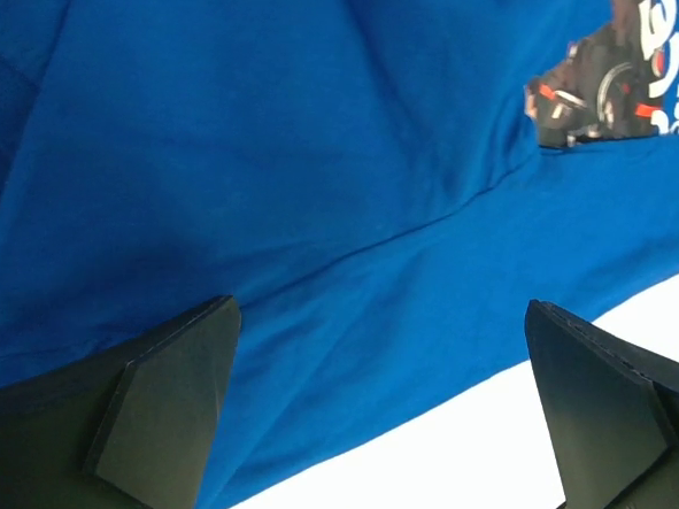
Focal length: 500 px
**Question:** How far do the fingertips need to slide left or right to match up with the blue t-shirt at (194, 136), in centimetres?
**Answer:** It's 5.1 centimetres left.

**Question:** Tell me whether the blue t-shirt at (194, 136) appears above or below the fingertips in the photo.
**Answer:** The blue t-shirt at (194, 136) appears above the fingertips in the photo.

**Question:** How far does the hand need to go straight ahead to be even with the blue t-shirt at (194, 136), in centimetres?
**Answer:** 3.0 centimetres ahead.

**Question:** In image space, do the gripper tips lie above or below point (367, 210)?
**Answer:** The gripper tips appear below point (367, 210) in the frame.

